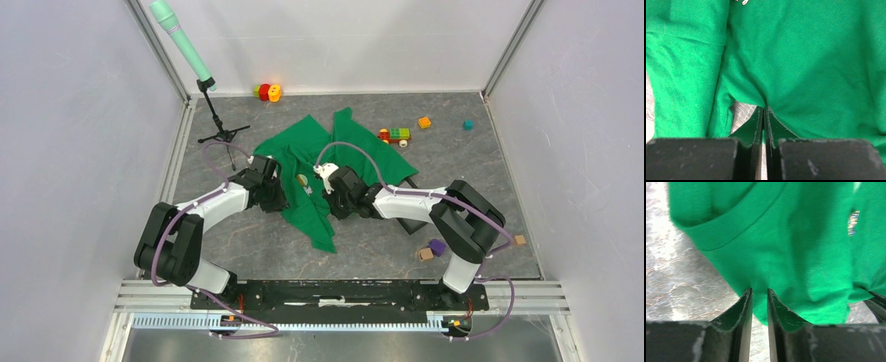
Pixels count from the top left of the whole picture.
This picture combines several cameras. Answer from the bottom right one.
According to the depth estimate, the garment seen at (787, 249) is 14.0 cm from the camera.
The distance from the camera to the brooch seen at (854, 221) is 15.1 cm.
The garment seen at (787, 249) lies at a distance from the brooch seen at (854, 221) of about 7.0 cm.
